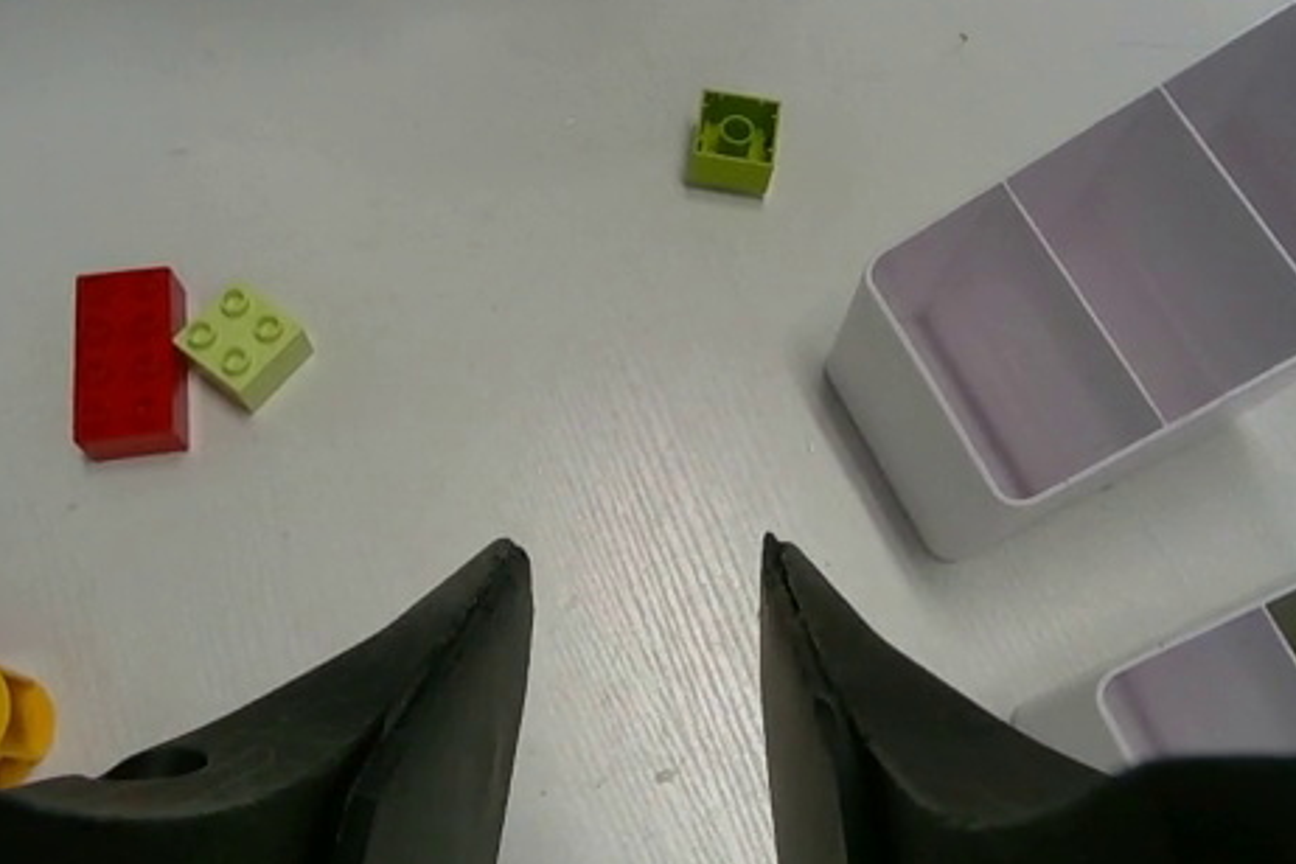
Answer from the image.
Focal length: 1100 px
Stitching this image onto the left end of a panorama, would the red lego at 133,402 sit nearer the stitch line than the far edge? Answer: No.
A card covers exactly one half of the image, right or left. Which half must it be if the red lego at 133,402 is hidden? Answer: Left.
